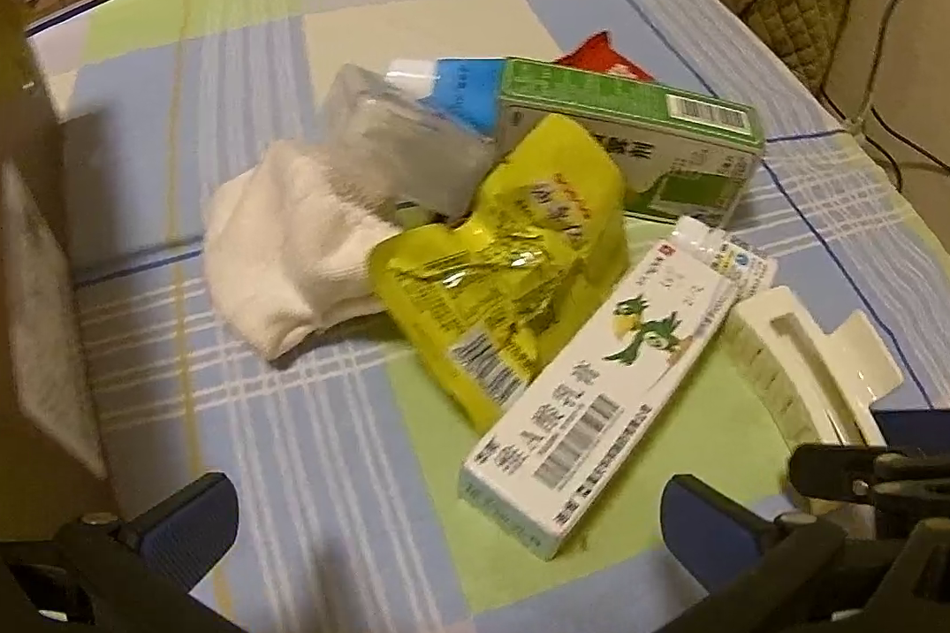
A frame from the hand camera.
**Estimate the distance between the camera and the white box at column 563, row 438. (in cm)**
It's roughly 20.3 cm from the lens.

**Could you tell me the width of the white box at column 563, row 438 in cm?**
Roughly 3.9 cm.

